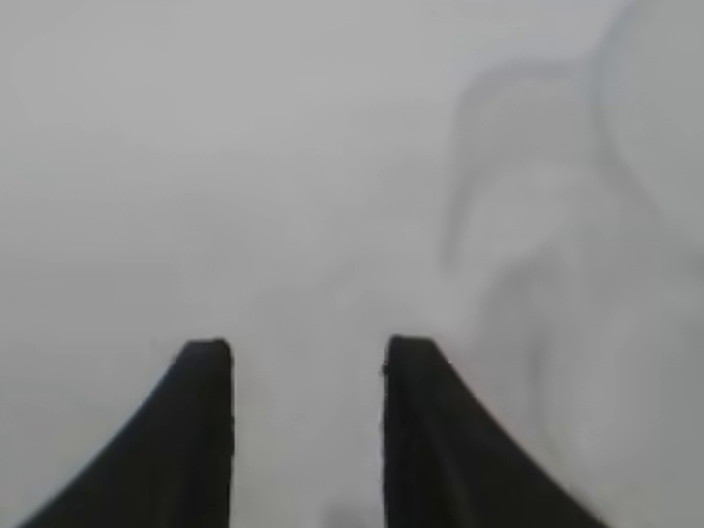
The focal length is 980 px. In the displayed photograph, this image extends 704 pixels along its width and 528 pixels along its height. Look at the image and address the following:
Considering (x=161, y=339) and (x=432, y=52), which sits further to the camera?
(x=432, y=52)

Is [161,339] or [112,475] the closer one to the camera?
[112,475]

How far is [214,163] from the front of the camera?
21.9cm

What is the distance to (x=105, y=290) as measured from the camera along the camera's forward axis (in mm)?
202

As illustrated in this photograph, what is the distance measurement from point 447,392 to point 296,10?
0.534 ft

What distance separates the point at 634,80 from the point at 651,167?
0.027 metres

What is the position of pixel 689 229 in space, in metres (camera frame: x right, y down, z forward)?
(0.070, -0.007, 0.209)

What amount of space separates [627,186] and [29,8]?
15.8cm

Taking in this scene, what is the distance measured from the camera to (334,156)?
0.220 metres

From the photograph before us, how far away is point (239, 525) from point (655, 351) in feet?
0.277

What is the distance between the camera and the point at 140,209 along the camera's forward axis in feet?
0.698

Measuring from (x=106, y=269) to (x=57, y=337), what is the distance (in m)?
0.018

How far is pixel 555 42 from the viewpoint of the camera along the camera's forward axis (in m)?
0.240

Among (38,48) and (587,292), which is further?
(38,48)

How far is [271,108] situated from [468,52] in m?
0.051

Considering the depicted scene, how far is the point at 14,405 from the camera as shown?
18.9cm

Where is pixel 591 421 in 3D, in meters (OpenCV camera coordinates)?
(0.043, 0.028, 0.184)

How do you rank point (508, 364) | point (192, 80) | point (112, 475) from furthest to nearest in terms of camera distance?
point (192, 80) → point (508, 364) → point (112, 475)

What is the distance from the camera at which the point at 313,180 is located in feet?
0.710

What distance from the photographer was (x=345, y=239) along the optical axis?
0.682ft

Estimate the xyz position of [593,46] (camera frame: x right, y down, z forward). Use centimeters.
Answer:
(5.9, -5.3, 24.0)

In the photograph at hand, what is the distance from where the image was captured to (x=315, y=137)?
22.3 centimetres

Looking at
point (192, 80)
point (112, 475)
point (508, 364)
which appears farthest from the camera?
point (192, 80)
